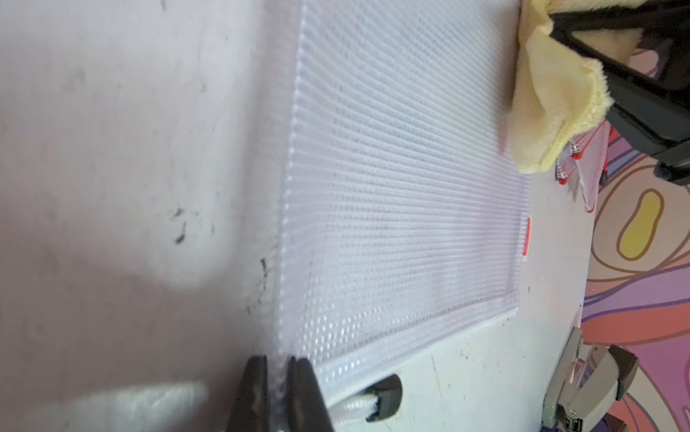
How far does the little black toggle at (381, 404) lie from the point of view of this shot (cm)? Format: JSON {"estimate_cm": 15.0}
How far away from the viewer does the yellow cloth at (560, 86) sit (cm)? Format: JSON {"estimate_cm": 20.4}
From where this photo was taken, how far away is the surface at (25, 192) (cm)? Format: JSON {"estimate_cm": 5.0}
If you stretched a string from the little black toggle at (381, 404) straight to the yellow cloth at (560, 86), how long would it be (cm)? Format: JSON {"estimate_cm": 16.2}
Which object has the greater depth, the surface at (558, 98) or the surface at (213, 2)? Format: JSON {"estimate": "surface at (558, 98)"}
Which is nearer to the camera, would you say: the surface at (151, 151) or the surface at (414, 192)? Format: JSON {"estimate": "surface at (151, 151)"}
